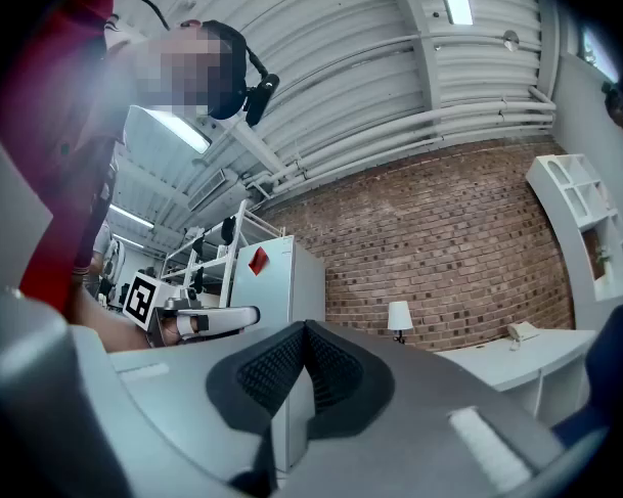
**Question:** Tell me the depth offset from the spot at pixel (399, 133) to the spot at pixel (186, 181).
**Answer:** roughly 0.9 m

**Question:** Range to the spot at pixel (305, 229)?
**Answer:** roughly 1.8 m

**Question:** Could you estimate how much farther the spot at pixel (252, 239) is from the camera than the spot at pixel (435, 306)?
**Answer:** roughly 0.7 m

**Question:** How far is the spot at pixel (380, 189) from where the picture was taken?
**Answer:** roughly 1.5 m

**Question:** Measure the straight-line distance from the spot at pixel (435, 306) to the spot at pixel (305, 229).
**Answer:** roughly 1.4 m

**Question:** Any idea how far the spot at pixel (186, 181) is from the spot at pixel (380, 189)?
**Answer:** roughly 3.1 m

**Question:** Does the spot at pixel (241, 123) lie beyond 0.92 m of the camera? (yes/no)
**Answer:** yes

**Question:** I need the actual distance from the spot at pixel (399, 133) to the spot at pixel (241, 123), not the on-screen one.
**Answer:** roughly 1.8 m

